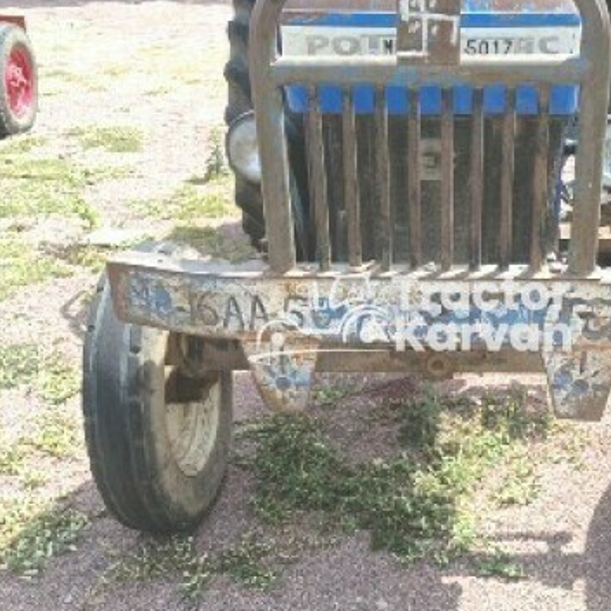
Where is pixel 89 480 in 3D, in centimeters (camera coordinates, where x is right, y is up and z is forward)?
(-63, -51, 364)

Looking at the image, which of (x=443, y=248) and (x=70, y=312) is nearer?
(x=443, y=248)

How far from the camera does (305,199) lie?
126 inches

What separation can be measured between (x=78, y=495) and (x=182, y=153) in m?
3.96

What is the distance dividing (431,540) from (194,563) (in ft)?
2.02

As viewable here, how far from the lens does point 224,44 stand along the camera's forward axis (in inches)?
446

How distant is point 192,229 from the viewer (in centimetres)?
577

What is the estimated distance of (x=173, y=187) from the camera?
650cm

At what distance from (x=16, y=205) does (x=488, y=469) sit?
3514mm

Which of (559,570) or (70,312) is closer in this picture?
(559,570)

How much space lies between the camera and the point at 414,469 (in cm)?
355

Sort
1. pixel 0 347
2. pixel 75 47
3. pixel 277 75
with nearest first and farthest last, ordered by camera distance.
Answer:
pixel 277 75
pixel 0 347
pixel 75 47

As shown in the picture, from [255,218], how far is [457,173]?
1.36 metres

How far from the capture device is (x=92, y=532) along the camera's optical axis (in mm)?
3351

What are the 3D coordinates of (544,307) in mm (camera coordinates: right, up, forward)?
(498, -4, 2518)

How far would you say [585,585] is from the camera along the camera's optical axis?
2.99 meters

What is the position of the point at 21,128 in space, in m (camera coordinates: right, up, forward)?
(-1.77, 1.10, 7.83)

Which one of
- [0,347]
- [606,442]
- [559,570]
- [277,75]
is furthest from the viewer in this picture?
[0,347]

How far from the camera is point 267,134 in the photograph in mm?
2543

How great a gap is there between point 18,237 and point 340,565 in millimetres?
3207

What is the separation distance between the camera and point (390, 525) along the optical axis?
3.26 m

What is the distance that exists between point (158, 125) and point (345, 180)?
5433 mm
